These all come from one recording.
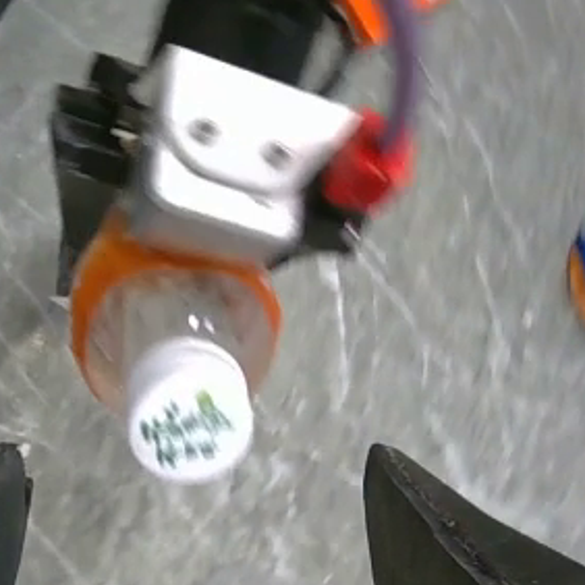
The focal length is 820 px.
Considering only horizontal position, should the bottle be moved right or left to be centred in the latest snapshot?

right

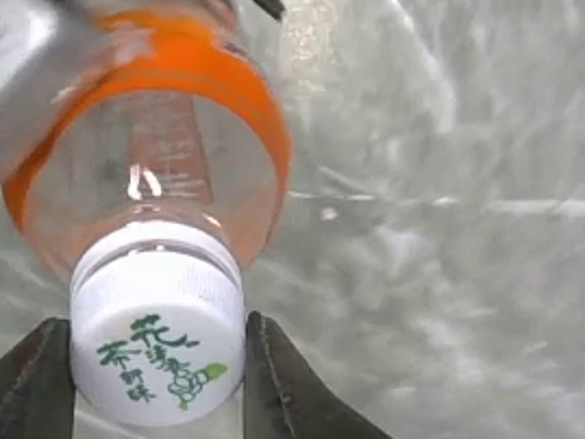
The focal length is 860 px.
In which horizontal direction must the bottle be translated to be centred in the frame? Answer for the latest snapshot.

right

